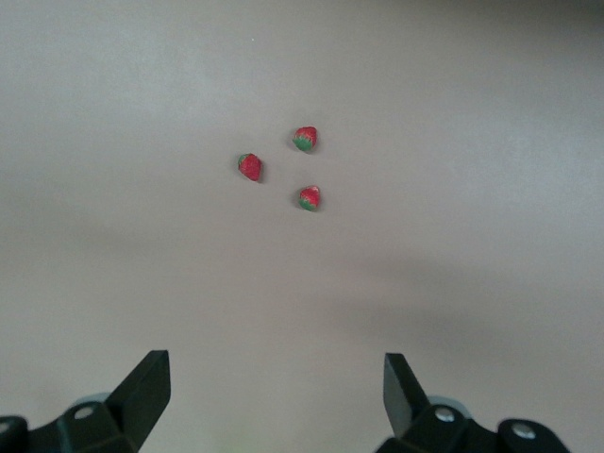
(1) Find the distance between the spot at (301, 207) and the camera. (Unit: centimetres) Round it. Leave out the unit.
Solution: 55
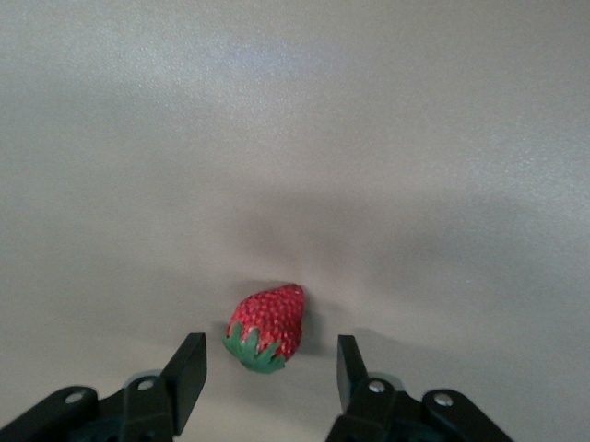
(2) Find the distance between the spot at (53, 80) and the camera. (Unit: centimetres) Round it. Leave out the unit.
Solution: 15
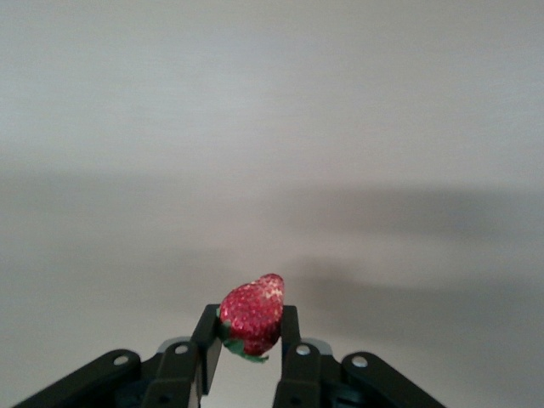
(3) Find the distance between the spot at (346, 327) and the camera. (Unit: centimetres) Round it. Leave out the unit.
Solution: 23
